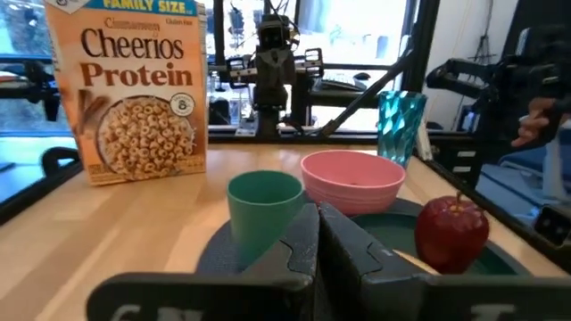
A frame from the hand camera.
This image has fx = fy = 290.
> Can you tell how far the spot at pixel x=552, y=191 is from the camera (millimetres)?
1470mm
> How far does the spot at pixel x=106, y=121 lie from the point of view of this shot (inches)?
19.1in
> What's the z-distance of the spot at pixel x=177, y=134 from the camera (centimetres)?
53.7cm
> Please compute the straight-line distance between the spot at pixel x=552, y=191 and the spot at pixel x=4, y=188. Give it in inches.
146.7in
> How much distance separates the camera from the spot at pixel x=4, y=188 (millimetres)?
2288mm
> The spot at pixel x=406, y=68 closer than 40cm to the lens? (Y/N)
N
